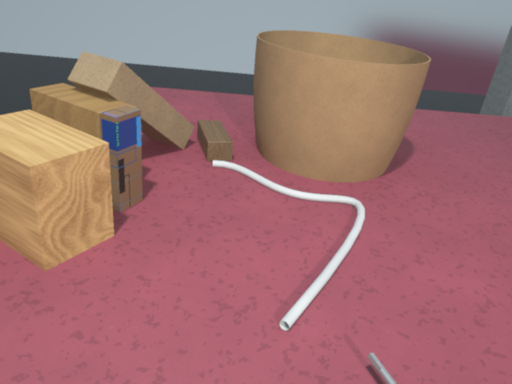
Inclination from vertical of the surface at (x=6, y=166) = 0°
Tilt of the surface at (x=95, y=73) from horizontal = 51°
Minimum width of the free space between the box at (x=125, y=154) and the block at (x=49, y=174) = 0.022 metres
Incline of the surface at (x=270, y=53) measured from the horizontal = 90°
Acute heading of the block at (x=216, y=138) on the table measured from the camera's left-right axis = 74°
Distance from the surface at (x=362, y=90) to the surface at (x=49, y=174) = 0.255 metres
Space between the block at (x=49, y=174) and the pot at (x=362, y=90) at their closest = 0.179 metres
